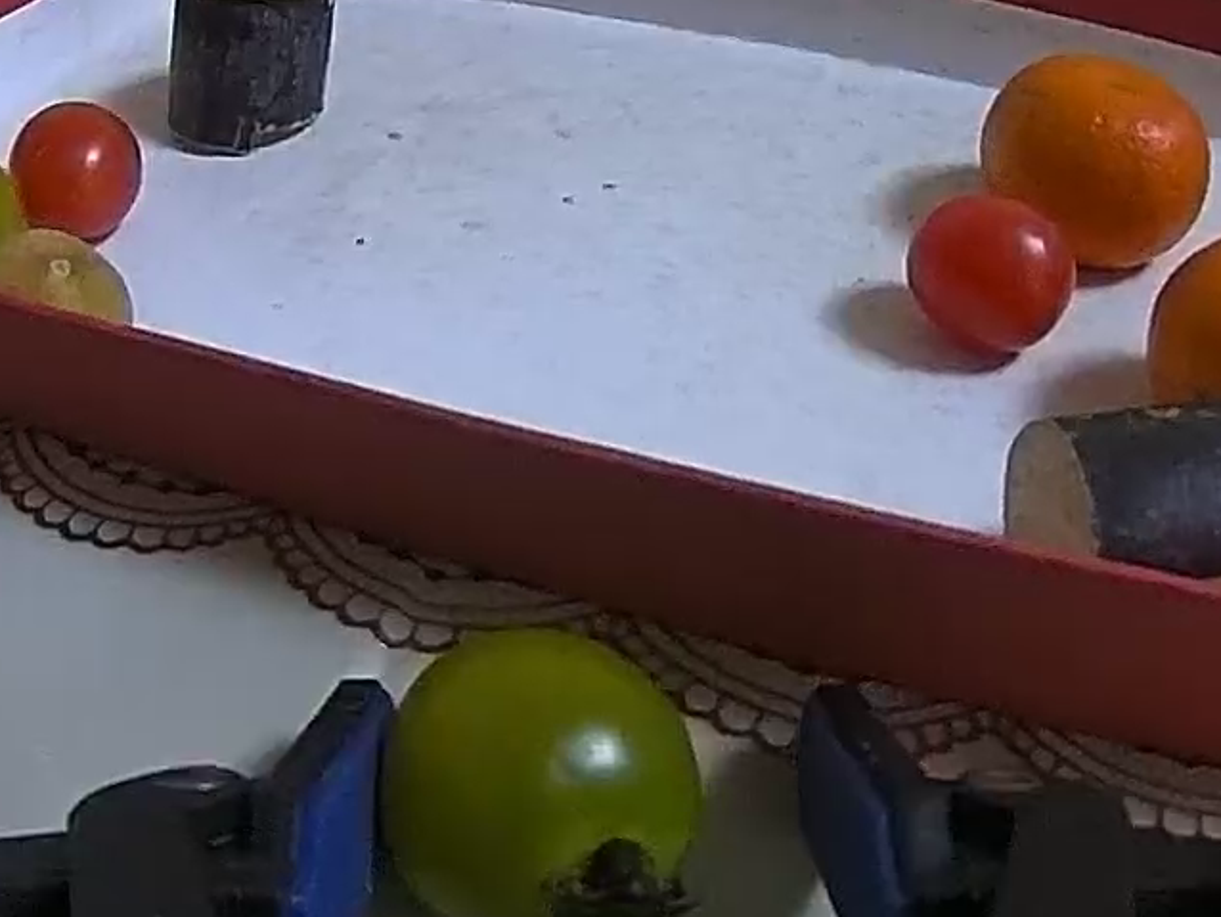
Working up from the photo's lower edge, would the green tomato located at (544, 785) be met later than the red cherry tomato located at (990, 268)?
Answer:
no
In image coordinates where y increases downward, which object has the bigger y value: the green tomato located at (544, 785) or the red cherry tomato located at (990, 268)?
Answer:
the green tomato
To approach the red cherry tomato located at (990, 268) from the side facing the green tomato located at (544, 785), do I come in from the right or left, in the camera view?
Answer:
left
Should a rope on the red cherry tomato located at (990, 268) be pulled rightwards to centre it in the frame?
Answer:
no
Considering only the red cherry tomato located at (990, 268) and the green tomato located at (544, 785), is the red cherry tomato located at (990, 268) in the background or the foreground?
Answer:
the background
